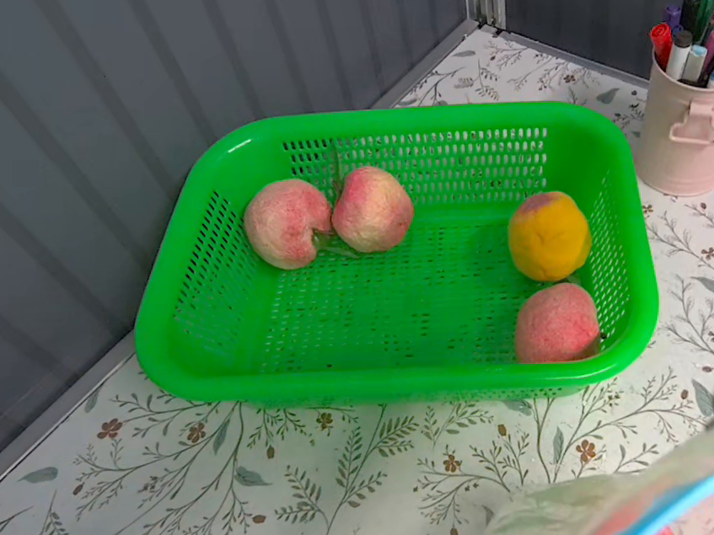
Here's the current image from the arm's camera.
What's the camera's distance to the single green plastic basket at <389, 388>? The image puts the single green plastic basket at <389, 388> at a depth of 372 millimetres.
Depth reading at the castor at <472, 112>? I can't find the castor in this picture.
